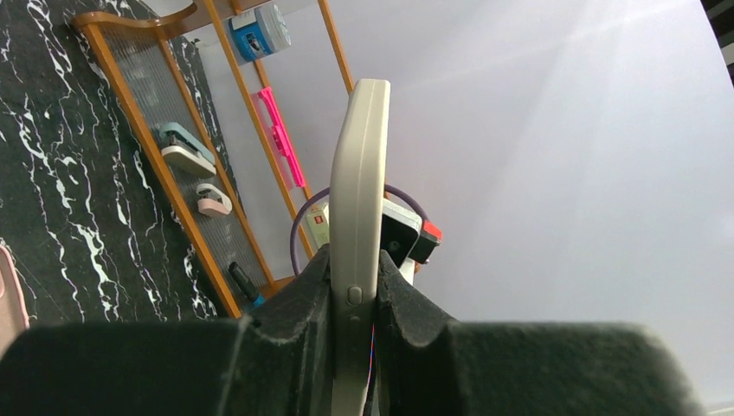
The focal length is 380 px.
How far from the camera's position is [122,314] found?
38.8 centimetres

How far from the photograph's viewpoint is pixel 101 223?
396 millimetres

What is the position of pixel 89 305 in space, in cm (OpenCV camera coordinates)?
(-25.8, 8.9, 35.3)

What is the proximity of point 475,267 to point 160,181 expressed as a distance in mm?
587

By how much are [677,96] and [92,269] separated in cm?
96.9

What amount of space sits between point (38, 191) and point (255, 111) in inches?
10.17

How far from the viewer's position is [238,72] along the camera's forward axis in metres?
0.489

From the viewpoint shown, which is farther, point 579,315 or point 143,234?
point 579,315

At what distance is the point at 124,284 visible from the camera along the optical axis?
40.1cm

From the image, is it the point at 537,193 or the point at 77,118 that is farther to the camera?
the point at 537,193

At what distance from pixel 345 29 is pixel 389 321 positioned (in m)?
0.822

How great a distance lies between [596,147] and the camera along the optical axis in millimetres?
719

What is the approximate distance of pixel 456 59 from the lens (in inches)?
29.79

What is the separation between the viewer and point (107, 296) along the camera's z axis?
1.235 feet

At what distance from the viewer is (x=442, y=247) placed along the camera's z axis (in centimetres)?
76.9

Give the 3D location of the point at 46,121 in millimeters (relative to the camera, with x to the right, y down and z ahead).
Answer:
(-311, -89, 366)

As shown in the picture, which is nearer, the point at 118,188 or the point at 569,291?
the point at 118,188

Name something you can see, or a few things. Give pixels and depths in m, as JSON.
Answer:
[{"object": "cream phone case", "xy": [359, 191], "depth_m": 0.099}]
